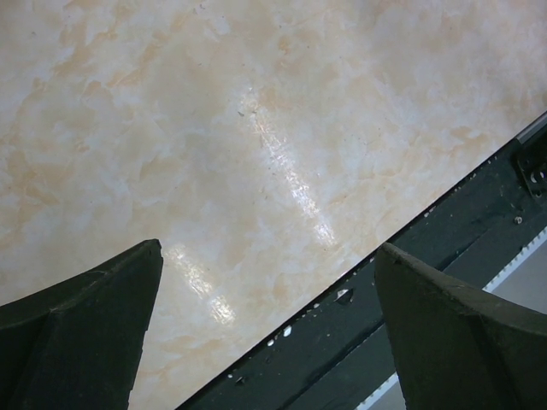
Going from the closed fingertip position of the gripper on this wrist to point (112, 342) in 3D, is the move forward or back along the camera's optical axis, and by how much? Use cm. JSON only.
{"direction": "back", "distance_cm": 4.5}

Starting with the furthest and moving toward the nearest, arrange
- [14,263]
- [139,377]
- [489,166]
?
[489,166] > [139,377] > [14,263]

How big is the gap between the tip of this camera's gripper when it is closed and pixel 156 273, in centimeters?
4.4

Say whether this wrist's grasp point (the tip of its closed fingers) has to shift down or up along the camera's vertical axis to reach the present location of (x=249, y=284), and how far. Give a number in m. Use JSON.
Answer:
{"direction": "down", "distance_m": 0.050}

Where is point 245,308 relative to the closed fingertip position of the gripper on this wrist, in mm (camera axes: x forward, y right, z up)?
(173, -21, -71)

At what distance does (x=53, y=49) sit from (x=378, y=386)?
40.9 cm

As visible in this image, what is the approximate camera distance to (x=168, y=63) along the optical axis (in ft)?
0.934

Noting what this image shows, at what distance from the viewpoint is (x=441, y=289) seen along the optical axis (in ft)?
0.315

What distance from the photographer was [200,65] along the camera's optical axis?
11.55 inches

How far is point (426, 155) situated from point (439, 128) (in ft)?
0.104

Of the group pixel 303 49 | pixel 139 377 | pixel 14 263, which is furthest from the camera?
pixel 303 49

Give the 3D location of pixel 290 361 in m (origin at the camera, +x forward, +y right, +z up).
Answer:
(0.339, 0.015, -0.144)

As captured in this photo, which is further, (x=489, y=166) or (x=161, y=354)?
(x=489, y=166)

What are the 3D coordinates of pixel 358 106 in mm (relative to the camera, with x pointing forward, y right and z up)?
(347, 79, 92)

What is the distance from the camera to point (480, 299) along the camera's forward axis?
90mm

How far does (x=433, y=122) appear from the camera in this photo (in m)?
0.380

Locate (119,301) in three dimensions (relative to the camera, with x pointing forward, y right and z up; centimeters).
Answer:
(10.8, -4.6, -2.8)

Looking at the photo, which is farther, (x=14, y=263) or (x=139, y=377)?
(x=139, y=377)

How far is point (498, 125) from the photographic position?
41.2cm

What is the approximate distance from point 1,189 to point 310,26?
0.277m

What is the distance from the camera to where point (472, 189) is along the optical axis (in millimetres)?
402

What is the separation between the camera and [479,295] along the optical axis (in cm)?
9.3

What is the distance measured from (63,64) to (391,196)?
303 mm

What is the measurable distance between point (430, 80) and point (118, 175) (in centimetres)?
31.0

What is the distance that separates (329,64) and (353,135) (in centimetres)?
6.8

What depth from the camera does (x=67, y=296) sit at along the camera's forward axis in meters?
0.088
